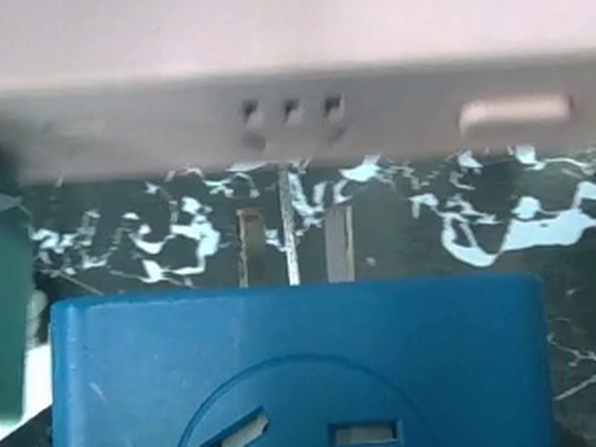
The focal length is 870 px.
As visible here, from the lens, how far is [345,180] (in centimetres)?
31.8

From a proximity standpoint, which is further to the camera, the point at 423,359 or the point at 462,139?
the point at 462,139

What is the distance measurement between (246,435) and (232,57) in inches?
1.94

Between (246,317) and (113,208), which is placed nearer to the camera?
(246,317)

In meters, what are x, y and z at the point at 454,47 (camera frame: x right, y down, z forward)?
(0.020, -0.023, 0.114)

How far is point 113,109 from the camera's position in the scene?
0.399 feet

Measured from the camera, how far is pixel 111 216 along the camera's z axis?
14.57 inches

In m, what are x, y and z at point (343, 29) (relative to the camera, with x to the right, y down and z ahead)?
(0.006, -0.025, 0.116)

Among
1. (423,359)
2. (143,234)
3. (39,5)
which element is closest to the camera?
(423,359)

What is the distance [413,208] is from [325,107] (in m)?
0.19

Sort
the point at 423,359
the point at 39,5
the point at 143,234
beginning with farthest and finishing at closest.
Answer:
the point at 143,234 → the point at 39,5 → the point at 423,359

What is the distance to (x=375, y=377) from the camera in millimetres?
97

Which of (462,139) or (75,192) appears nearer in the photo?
(462,139)

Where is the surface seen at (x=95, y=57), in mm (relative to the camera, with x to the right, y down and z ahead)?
(-26, -22, 117)

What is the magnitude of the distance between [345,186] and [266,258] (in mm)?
43

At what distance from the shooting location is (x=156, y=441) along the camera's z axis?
96mm

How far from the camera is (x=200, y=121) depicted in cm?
12.5

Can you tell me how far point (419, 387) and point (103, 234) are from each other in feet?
0.96

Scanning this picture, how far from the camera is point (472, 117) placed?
12.4cm

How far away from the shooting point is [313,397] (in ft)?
0.32

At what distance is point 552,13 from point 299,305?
0.05 m

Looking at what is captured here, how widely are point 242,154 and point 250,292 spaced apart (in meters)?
0.04

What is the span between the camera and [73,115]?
0.404 feet
